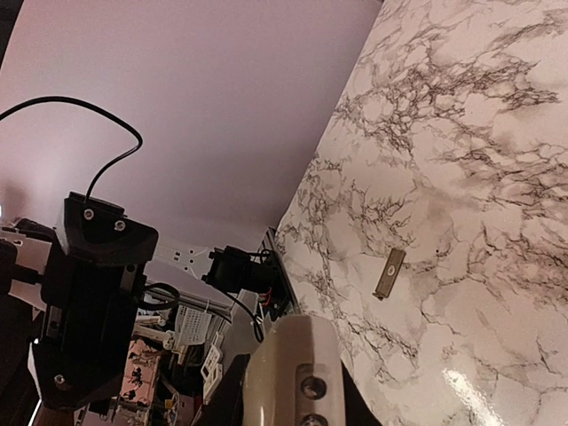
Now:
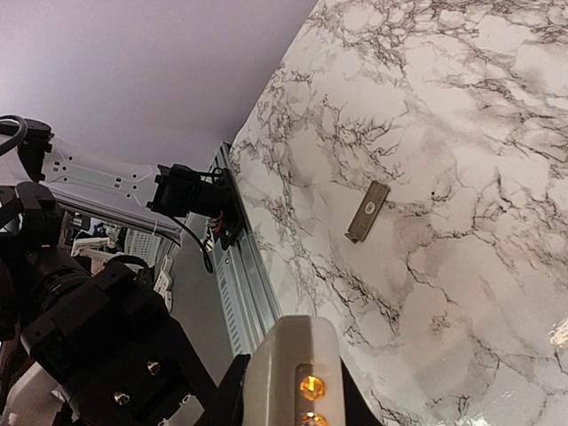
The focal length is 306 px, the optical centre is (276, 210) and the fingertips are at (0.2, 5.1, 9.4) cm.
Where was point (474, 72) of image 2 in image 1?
[462, 146]
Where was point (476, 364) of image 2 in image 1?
[479, 379]
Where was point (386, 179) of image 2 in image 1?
[402, 246]
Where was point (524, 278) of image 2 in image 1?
[510, 303]
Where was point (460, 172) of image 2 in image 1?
[456, 230]
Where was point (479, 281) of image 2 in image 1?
[476, 313]
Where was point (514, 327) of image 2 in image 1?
[506, 343]
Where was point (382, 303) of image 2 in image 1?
[404, 345]
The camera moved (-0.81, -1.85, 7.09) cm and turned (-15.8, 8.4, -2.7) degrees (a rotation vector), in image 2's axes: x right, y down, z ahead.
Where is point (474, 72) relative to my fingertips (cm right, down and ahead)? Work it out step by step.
Match in image 1: (462, 146)
Lens distortion: too large to triangulate
Estimated depth: about 20.5 cm
Right of the camera: about 16.8 cm
Down from the camera: about -11.8 cm
Offset = (right, down, depth) - fingertips = (16.8, -11.8, 20.5) - (0.2, 5.1, 9.4) = (16.6, -16.9, 11.1) cm
If I closed now, would that point be between the fingertips? no
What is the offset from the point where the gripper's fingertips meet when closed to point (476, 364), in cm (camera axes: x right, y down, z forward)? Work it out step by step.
Match in image 1: (479, 379)
Lens distortion: too large to triangulate
Estimated depth: about 15.0 cm
Right of the camera: about 12.7 cm
Down from the camera: about 9.8 cm
Offset = (right, down, depth) - fingertips = (12.7, 9.8, 15.0) - (0.2, 5.1, 9.4) = (12.5, 4.7, 5.6) cm
If I closed now, would that point be between the fingertips? no
